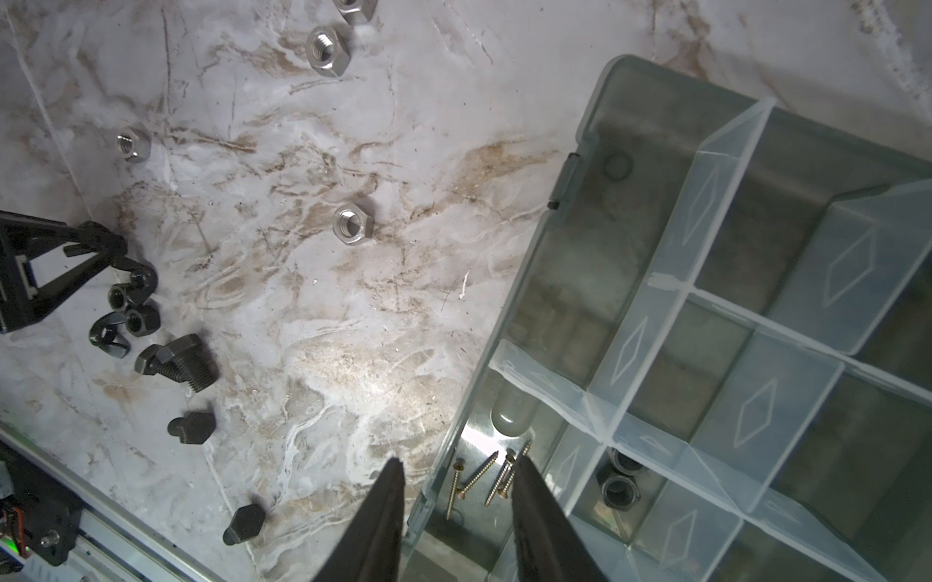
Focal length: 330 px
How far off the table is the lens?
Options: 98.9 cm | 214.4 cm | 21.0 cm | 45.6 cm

21.0 cm

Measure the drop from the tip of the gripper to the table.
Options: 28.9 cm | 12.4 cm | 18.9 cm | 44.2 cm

12.4 cm

